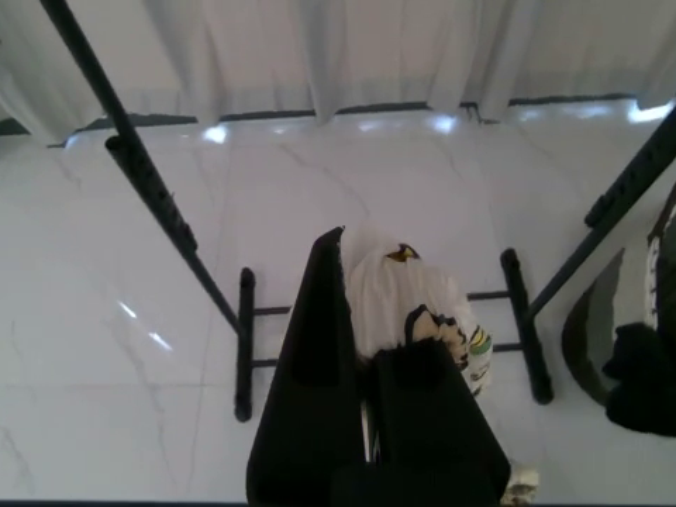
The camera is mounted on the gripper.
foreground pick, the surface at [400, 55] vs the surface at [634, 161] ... The surface at [634, 161]
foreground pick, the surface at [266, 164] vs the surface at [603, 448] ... The surface at [603, 448]
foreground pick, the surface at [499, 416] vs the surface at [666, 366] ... The surface at [666, 366]
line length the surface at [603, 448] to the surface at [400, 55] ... 1.172 metres
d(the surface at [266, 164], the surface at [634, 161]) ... 1.039 metres
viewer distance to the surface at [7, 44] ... 1.232 metres
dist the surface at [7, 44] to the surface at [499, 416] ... 1.638 metres
